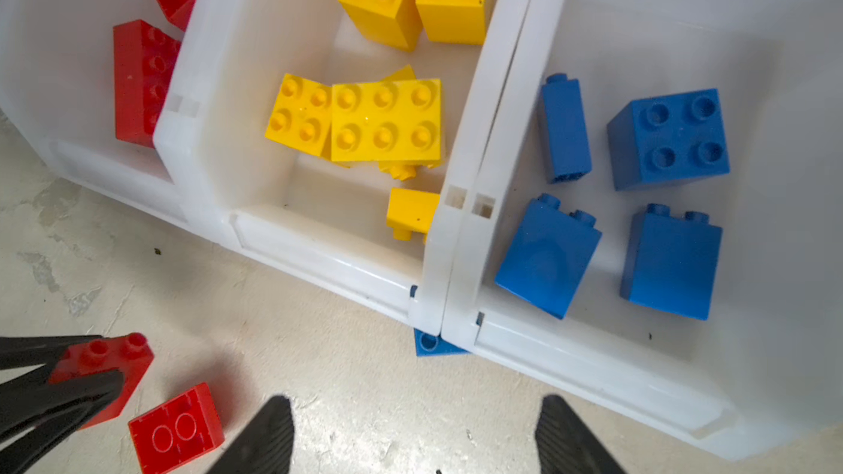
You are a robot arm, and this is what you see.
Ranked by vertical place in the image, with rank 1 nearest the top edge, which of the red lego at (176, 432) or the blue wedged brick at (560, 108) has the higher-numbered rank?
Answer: the red lego
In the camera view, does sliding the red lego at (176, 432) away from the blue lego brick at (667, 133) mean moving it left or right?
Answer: left
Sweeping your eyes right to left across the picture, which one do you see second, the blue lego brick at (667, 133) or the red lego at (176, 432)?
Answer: the red lego
